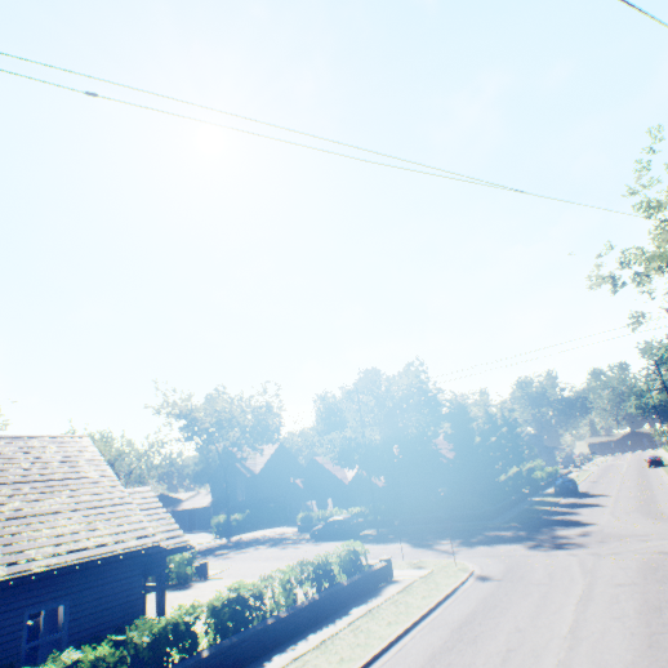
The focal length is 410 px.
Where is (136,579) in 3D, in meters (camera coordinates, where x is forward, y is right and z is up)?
(12.75, -6.11, -7.69)

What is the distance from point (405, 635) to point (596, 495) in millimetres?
33122

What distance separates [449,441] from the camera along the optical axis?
119ft

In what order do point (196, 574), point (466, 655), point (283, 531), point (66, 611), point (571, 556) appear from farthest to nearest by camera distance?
point (283, 531) → point (196, 574) → point (571, 556) → point (66, 611) → point (466, 655)

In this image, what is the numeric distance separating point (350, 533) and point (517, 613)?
72.5ft

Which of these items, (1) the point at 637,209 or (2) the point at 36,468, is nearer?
(2) the point at 36,468

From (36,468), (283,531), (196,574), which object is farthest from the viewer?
(283,531)

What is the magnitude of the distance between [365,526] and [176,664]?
83.4ft

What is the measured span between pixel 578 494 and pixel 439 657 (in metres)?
36.8

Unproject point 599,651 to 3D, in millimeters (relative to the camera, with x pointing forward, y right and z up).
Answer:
(9286, 6239, -7517)

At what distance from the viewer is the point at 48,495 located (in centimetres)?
1345

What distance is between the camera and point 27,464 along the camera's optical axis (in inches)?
569

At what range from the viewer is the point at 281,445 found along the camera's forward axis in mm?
64442

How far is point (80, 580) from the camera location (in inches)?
457

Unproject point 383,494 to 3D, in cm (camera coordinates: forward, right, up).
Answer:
(4664, 578, -1868)

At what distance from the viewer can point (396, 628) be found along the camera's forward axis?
40.3 ft

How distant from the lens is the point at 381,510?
3641 centimetres

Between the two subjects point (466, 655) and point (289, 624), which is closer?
point (466, 655)

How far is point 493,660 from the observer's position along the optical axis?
963 centimetres

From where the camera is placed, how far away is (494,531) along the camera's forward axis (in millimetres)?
26092

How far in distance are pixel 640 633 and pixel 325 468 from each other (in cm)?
4404

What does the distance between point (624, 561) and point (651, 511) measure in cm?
1314

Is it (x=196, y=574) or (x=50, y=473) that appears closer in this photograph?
(x=50, y=473)
